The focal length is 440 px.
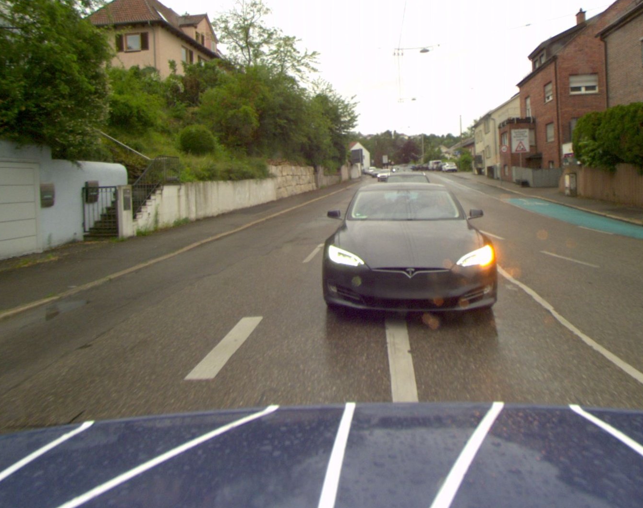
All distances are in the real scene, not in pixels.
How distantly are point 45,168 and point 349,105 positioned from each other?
1671 inches

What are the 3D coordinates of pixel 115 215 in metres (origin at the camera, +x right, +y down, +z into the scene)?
(-5.87, -1.18, 12.93)

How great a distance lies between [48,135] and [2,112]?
3.08ft

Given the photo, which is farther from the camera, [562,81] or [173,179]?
[562,81]

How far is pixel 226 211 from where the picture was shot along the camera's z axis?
1878cm

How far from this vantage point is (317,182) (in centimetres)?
3795

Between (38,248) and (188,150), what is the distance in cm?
956

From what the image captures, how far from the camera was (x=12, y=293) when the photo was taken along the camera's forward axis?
7646 millimetres

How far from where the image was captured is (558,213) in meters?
16.2

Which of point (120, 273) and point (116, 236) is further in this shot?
point (116, 236)

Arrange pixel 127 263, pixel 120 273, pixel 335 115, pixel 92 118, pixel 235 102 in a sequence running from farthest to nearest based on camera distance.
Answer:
pixel 335 115 → pixel 235 102 → pixel 92 118 → pixel 127 263 → pixel 120 273

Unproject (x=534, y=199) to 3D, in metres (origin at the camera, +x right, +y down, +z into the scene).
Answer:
(10.93, -2.78, 21.50)

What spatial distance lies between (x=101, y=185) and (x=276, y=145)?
18.0 meters

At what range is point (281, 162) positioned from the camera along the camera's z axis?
2916cm

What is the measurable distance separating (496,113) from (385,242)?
42814 millimetres

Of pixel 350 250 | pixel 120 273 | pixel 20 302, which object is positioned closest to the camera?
pixel 350 250

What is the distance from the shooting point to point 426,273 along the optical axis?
171 inches

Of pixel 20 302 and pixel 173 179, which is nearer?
pixel 20 302

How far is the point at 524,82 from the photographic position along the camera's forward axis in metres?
34.1

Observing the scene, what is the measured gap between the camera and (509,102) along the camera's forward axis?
41241 millimetres

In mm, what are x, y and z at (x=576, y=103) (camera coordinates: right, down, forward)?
(16695, -9757, 26308)

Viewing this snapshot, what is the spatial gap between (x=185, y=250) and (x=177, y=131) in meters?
13.0

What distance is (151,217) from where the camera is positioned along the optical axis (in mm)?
13477
